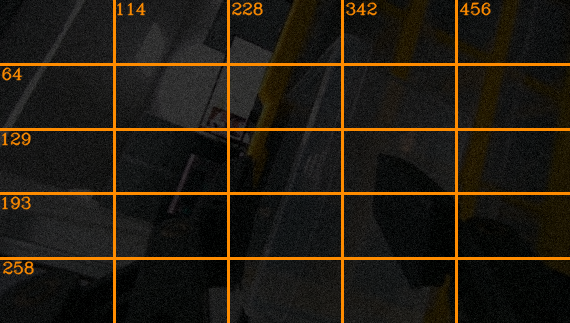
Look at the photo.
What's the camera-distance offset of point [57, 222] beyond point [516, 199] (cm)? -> 122.2
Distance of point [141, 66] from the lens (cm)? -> 336.8
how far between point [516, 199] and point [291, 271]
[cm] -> 26.6
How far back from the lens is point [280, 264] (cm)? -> 10.7
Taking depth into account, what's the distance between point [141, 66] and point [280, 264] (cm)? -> 383.6
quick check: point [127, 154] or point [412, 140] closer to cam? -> point [412, 140]
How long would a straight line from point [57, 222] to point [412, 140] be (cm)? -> 185.9
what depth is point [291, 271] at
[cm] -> 10.7
